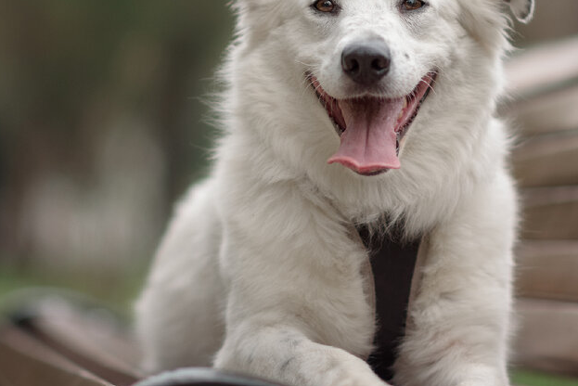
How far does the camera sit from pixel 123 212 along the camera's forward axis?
2361cm

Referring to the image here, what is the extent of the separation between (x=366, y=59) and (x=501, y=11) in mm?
758

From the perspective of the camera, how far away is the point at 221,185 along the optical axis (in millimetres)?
3238

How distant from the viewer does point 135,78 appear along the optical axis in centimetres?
1508

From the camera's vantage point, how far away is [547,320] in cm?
407

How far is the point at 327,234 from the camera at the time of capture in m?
2.94

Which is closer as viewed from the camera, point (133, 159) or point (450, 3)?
point (450, 3)

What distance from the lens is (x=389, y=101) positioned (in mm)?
2921

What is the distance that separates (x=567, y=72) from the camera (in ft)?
14.6

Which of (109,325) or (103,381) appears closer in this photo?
(103,381)

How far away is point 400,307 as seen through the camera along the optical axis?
9.53 ft

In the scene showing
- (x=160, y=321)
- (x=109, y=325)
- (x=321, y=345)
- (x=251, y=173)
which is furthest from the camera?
(x=109, y=325)

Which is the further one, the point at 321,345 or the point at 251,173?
the point at 251,173

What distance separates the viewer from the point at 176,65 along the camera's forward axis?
1825 cm

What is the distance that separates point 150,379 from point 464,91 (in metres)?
1.53

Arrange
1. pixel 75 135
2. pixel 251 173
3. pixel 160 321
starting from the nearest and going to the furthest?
pixel 251 173 → pixel 160 321 → pixel 75 135

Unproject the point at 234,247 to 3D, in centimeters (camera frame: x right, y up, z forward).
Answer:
(-16, -16, 299)

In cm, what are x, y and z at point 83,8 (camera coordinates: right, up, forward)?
(-336, 302, 1605)

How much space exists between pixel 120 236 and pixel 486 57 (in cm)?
1735

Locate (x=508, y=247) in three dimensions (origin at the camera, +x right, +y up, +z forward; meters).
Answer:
(0.71, -0.17, 3.14)

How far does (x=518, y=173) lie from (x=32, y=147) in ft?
51.7

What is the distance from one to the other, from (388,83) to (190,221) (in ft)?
4.39

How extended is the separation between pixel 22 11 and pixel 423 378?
15.0 metres
